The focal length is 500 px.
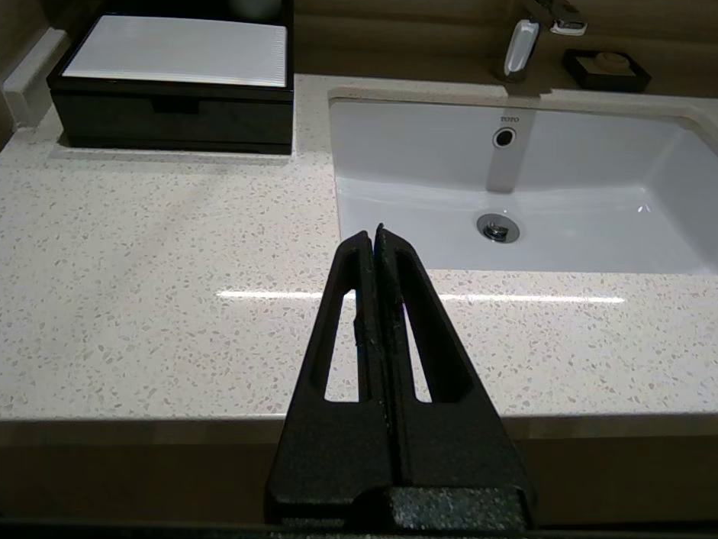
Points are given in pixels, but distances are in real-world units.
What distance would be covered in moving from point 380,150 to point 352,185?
6.0cm

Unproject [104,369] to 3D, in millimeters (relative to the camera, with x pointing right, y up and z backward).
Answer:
(-166, -65, -311)

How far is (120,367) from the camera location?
313 millimetres

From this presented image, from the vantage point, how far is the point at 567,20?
531 millimetres

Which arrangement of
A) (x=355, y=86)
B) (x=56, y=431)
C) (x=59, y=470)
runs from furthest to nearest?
(x=355, y=86) → (x=59, y=470) → (x=56, y=431)

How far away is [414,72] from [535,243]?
27.5cm

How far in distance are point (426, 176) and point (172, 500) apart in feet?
1.648

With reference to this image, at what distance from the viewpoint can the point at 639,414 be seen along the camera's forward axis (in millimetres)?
341

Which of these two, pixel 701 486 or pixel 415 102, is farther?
pixel 415 102

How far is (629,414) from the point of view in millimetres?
340

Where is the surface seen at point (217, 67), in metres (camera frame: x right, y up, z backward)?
(-0.134, 0.189, -0.458)

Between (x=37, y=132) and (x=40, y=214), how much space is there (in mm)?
129

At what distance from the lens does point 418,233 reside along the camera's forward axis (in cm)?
66.6

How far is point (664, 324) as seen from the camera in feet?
1.300

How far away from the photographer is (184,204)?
0.425m

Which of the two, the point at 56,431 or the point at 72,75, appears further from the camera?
the point at 72,75

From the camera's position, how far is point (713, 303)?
421 millimetres
